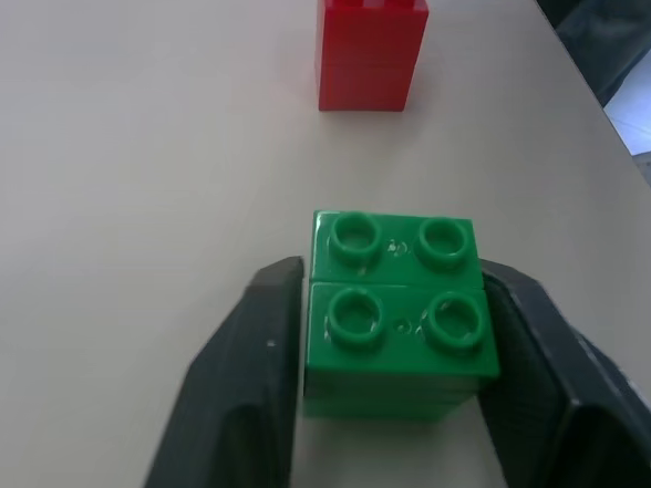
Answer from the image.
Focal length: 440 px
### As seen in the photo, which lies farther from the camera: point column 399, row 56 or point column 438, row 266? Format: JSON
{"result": "point column 399, row 56"}

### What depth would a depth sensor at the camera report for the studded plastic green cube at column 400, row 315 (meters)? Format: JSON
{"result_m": 0.076}

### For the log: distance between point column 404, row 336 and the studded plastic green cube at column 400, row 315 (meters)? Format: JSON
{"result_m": 0.004}

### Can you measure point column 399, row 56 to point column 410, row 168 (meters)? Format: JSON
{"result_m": 0.034}

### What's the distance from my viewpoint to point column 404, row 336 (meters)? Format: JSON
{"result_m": 0.074}

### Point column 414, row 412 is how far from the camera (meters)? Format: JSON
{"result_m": 0.089}

